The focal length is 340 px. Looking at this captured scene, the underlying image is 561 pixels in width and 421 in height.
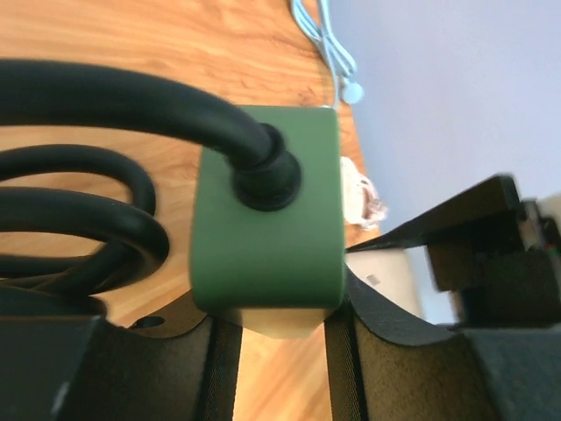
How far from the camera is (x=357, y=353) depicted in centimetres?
6.6

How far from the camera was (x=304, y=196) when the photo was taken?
0.075 m

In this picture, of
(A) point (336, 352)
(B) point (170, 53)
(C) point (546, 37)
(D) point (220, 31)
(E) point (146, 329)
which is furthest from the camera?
(C) point (546, 37)

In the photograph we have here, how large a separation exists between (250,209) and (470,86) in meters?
0.633

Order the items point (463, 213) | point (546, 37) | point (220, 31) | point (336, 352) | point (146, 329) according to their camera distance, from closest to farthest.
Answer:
point (146, 329) < point (336, 352) < point (463, 213) < point (220, 31) < point (546, 37)

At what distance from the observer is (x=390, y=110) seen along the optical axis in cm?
65.1

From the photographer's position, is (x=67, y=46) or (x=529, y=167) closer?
(x=67, y=46)

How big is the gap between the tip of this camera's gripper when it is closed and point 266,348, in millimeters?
228

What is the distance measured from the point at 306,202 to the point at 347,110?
0.576 m

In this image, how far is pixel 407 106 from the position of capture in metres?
0.634

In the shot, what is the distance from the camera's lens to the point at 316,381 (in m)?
0.409

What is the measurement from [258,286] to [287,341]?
324mm

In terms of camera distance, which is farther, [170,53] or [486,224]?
[170,53]

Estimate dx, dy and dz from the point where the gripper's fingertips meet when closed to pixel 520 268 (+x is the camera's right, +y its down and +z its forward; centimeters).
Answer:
(13.7, 1.2, 4.8)

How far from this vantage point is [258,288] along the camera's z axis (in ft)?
0.241

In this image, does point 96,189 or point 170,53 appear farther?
point 170,53

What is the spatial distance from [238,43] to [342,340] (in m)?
0.377

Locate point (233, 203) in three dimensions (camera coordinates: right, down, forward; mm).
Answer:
(-11, -2, 74)

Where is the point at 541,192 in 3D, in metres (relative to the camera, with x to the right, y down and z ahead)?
(0.430, -0.035, 0.570)

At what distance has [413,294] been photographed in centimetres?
22.4

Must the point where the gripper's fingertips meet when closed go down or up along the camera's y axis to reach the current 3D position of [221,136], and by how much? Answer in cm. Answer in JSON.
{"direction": "up", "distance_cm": 3.3}

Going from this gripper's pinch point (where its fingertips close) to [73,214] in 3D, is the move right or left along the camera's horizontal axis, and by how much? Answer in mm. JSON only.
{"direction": "left", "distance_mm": 46}

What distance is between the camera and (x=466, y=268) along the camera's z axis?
0.237 meters

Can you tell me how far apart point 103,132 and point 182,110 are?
0.737 ft

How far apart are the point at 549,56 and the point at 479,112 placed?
4.59 inches

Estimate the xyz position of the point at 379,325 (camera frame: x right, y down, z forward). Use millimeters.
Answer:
(20, 24, 71)

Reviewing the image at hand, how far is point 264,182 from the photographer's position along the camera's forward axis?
0.225 feet
